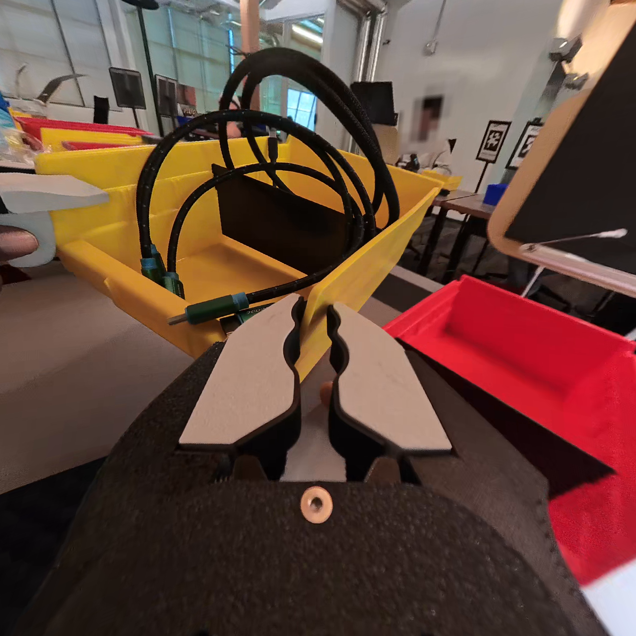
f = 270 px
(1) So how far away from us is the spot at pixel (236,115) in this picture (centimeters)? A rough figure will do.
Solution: About 19 cm
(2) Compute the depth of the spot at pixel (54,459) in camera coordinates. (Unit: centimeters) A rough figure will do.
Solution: About 24 cm
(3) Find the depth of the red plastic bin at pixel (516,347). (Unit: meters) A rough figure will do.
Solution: About 0.40 m
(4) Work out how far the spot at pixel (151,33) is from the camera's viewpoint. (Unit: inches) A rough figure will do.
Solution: About 175 in
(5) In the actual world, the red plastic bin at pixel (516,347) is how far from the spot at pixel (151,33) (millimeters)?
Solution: About 6984 mm
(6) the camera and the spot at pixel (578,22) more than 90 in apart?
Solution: Yep
